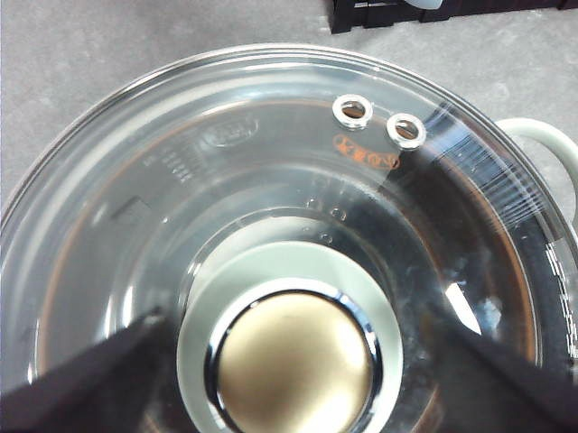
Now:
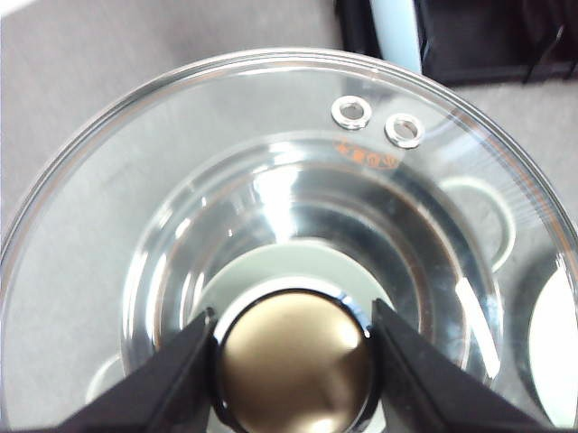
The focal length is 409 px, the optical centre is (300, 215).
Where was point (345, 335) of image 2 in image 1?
moved
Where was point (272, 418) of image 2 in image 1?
moved
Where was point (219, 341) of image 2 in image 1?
moved
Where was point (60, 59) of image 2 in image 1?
out of view
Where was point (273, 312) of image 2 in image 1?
moved
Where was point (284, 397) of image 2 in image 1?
moved
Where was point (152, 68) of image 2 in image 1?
out of view
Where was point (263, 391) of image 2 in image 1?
moved
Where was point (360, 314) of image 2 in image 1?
moved
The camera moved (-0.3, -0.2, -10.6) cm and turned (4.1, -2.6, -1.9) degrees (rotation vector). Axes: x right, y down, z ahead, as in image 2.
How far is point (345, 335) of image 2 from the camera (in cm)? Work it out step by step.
In image 1: it moved, so can't triangulate
Estimated depth ≈ 10.5 cm
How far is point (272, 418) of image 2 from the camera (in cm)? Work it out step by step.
In image 1: it moved, so can't triangulate
Estimated depth ≈ 9.9 cm
